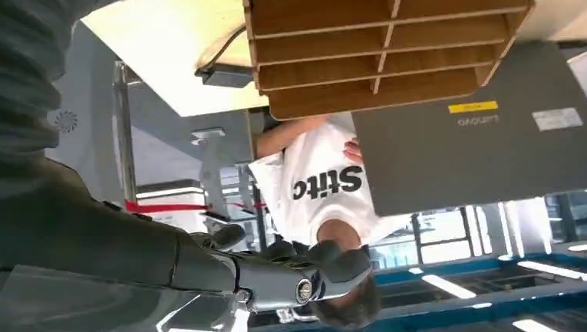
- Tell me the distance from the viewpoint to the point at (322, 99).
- ~0.312 m.
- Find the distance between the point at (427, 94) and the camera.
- ~0.319 m.
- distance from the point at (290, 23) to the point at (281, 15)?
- ~0.009 m.
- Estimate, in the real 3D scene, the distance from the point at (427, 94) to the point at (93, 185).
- ~1.343 m.
